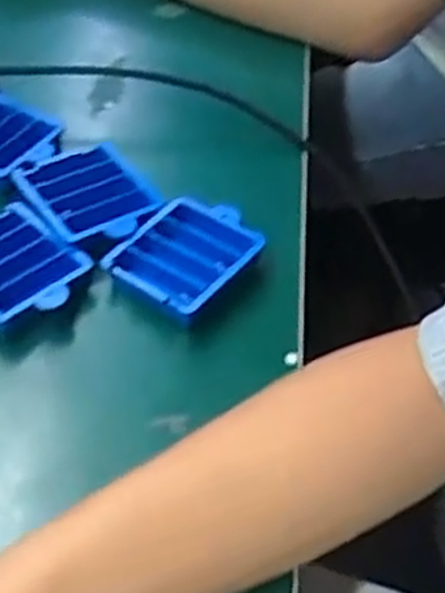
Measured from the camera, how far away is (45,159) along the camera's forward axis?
521 millimetres

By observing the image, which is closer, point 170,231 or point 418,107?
point 170,231

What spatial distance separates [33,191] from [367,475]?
258mm

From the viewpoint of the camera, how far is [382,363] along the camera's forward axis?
15.19 inches

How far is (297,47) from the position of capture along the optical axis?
62.7cm

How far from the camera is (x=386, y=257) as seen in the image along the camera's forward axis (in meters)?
0.981

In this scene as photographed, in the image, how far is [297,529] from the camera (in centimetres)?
35.4

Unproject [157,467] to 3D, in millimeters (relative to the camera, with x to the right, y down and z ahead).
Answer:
(-26, 69, 346)

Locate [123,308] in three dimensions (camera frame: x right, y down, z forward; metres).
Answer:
(-0.055, 0.007, 0.481)

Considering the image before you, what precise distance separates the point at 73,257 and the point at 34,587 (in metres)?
0.215

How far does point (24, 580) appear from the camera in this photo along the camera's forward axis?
30.1 cm

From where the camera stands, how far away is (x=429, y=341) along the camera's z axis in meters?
0.383

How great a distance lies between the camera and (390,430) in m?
0.375

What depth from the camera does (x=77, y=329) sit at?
0.475m

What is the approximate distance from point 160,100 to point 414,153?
308 millimetres

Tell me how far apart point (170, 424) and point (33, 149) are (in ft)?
0.662

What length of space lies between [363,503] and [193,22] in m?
0.409

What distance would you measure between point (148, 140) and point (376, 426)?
0.301m

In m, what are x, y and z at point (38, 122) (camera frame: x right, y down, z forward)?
(-0.115, -0.108, 0.542)
